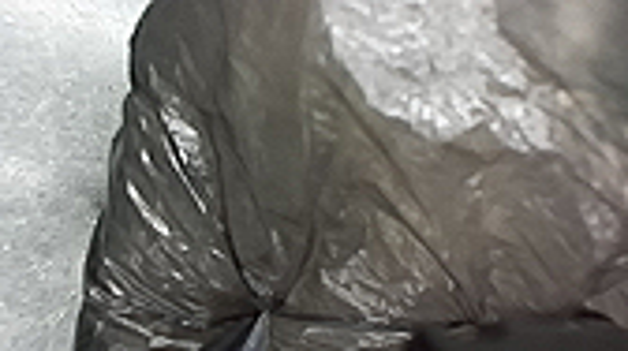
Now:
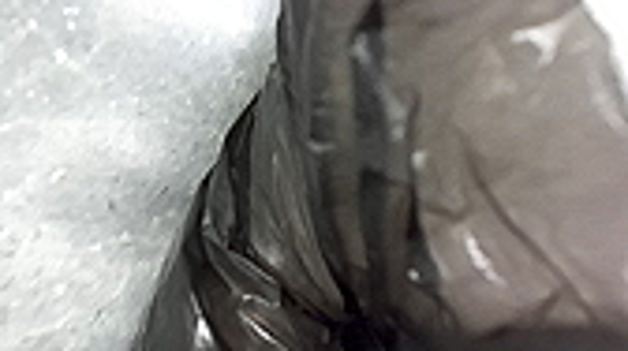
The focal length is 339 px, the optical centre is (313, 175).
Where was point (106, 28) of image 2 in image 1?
out of view
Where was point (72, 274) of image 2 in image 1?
out of view
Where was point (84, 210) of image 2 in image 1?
out of view
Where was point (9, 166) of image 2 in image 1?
out of view
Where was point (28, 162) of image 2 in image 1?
out of view
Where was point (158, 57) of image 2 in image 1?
out of view
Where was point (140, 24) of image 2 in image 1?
out of view
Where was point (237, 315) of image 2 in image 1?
out of view
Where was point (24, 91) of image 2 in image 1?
out of view
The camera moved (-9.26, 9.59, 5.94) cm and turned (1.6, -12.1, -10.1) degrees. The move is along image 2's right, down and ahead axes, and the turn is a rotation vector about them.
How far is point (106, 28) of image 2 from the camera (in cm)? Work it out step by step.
Same point in image 1: out of view, so can't triangulate
Estimated depth ≈ 14.9 cm
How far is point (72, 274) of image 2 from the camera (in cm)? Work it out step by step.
Same point in image 1: out of view, so can't triangulate
Estimated depth ≈ 14.6 cm
